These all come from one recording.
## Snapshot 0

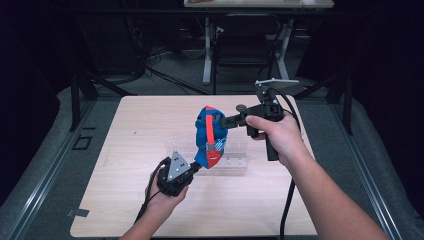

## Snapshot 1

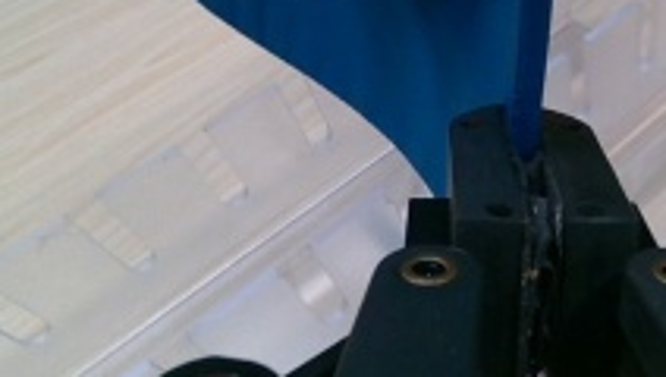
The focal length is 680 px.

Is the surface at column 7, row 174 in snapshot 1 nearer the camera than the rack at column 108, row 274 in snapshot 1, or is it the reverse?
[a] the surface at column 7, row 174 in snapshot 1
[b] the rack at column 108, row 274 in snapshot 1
b

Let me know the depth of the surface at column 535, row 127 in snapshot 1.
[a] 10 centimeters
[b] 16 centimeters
a

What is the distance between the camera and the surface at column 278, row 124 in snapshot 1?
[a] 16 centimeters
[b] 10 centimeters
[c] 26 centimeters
c

